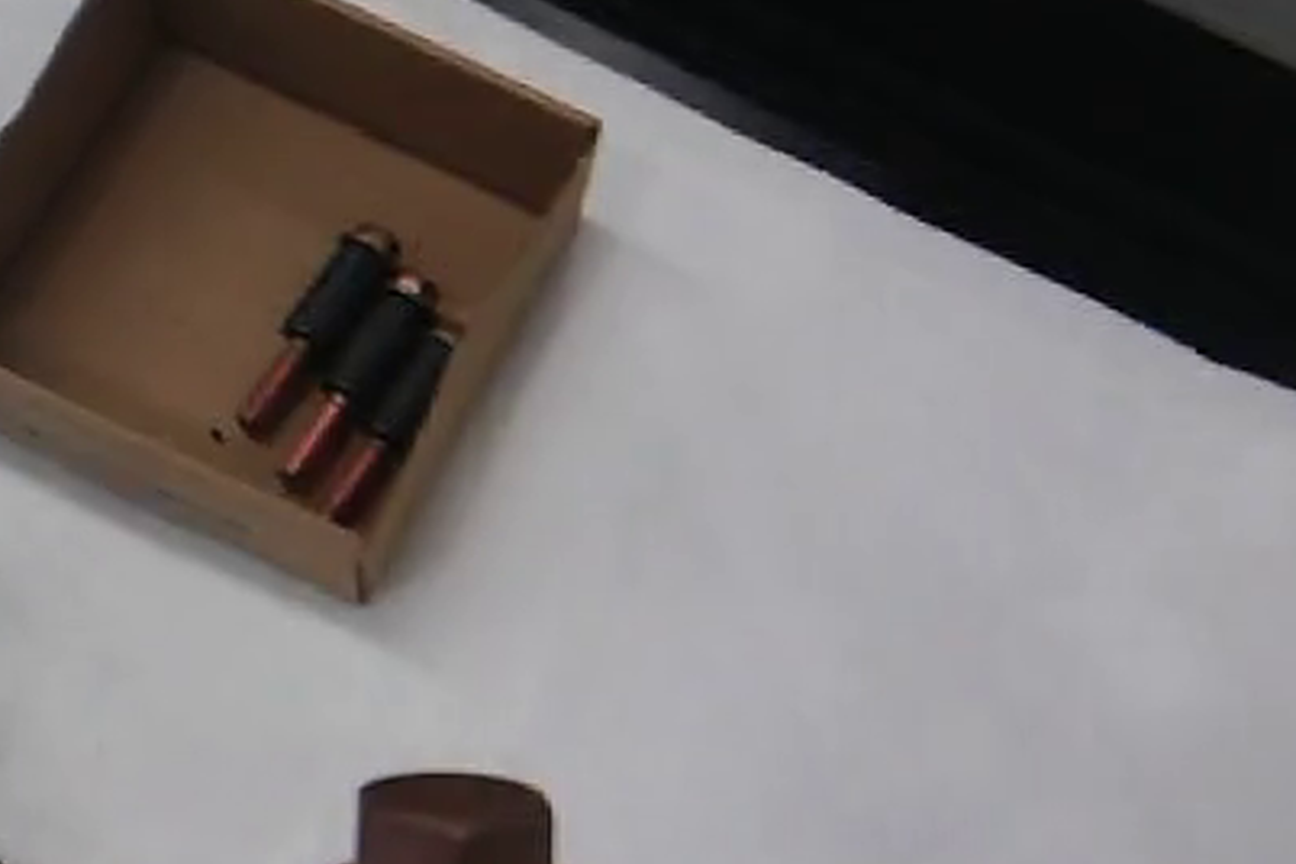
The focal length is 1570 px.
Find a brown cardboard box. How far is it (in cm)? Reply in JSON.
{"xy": [217, 117], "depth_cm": 52.5}
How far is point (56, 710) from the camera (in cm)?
46.1
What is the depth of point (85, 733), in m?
0.459
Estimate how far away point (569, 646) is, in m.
0.474
